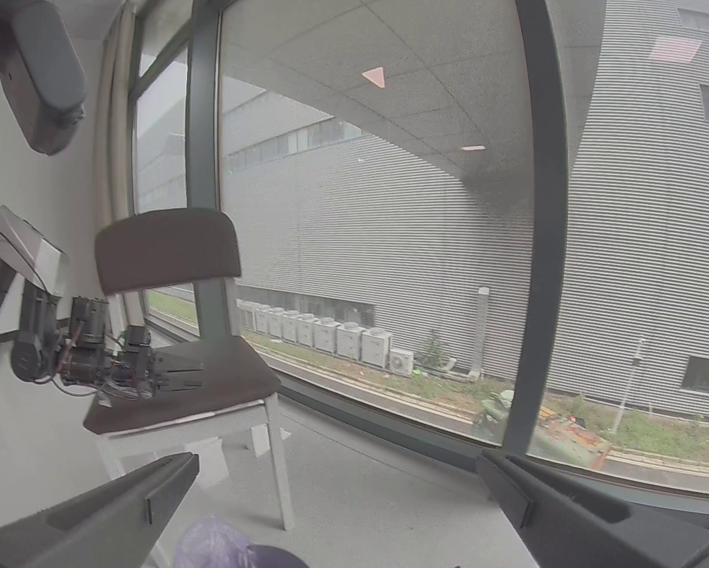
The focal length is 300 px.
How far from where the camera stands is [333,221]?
1.038 meters

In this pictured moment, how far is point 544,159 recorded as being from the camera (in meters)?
0.523

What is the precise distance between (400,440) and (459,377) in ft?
0.941

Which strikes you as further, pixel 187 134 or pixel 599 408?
pixel 187 134

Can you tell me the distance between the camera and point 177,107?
1.526 metres

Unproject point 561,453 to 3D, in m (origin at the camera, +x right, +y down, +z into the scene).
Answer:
(0.581, 0.452, 0.677)

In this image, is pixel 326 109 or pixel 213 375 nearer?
pixel 213 375

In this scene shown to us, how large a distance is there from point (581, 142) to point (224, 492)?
4.197 feet

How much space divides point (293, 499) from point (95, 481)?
66.9 cm

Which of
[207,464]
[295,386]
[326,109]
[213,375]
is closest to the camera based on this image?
[213,375]

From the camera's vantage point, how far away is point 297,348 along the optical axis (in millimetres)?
1246

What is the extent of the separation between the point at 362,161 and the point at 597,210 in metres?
0.663

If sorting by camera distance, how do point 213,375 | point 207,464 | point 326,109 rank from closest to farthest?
1. point 213,375
2. point 207,464
3. point 326,109

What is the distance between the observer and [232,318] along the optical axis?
2.691 ft

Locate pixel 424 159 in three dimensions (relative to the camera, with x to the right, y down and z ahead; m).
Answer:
(0.197, -0.346, 0.814)

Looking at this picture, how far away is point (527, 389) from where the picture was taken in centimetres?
59.3

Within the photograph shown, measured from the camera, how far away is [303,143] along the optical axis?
3.488 feet

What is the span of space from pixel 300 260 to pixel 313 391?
0.523 m

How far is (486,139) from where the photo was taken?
0.709 m

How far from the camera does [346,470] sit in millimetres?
811

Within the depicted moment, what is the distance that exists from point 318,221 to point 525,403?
2.786 ft

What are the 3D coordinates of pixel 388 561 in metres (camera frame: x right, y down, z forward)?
(0.088, 0.611, 0.519)

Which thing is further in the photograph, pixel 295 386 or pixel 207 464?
pixel 295 386
